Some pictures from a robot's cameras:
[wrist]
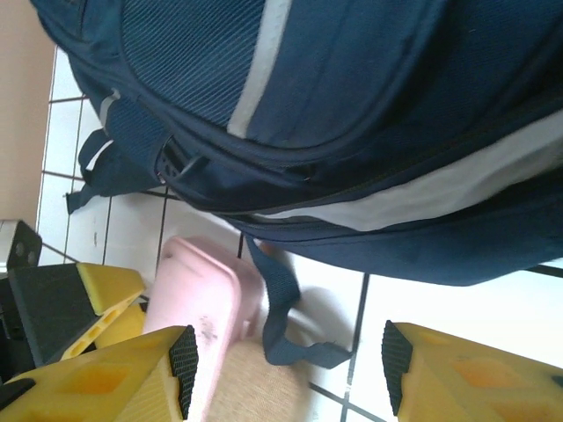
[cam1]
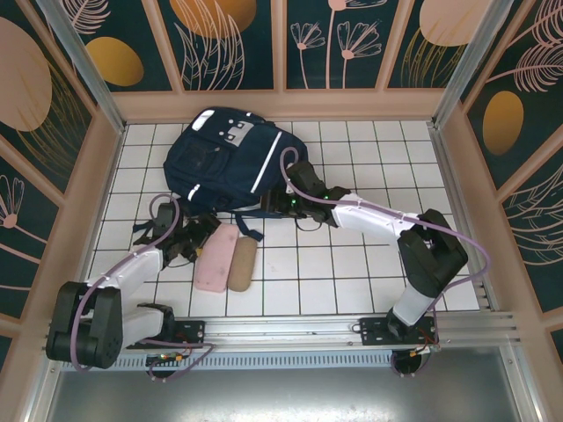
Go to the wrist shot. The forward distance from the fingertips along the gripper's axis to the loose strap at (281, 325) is 0.09 m.
